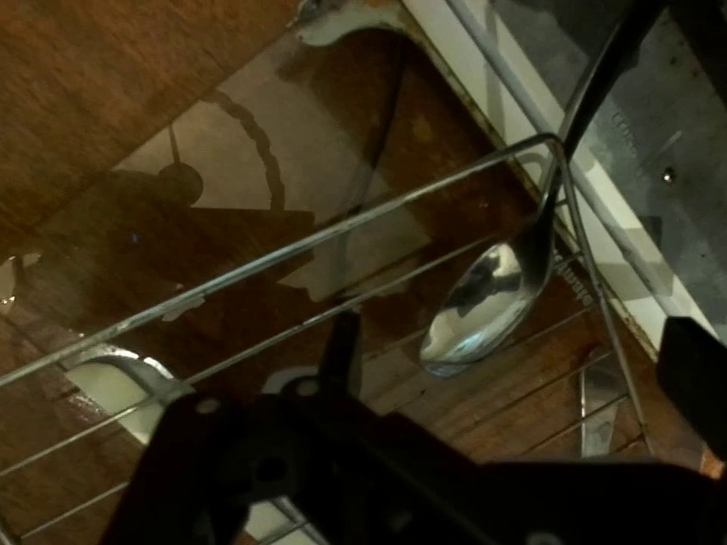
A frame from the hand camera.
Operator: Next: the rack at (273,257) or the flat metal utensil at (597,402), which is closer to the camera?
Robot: rack
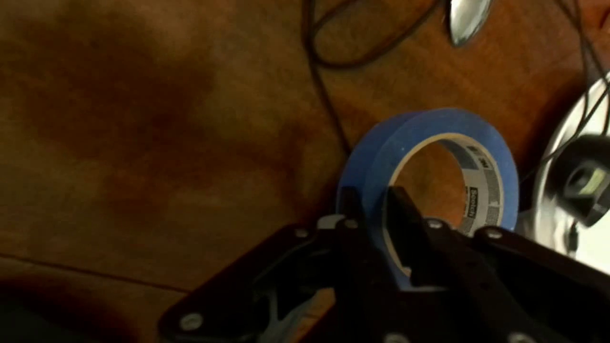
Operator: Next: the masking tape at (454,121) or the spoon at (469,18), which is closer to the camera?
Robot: masking tape
